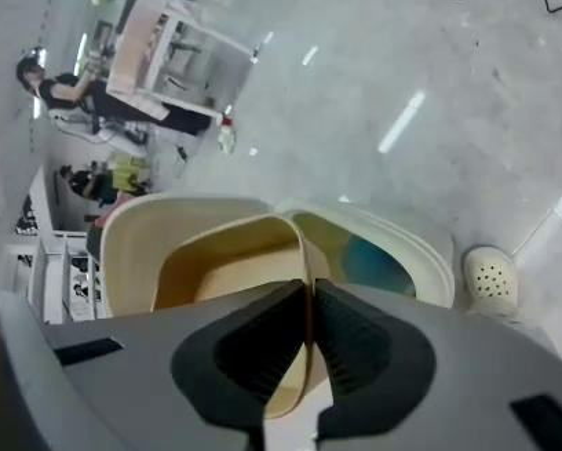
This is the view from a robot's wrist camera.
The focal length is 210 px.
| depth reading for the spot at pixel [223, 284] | 18.8 centimeters. |
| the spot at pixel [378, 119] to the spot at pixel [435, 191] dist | 27.6 centimeters. |
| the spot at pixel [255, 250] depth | 17.7 centimeters. |
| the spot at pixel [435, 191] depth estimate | 43.8 centimeters. |
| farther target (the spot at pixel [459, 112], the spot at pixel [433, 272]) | The spot at pixel [459, 112]. |
